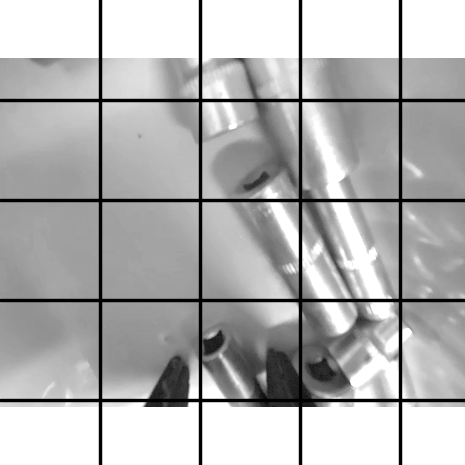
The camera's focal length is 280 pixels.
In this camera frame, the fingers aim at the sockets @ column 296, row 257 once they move up.
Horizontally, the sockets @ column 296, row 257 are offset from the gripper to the right.
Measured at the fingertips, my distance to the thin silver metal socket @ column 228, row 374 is 1 cm.
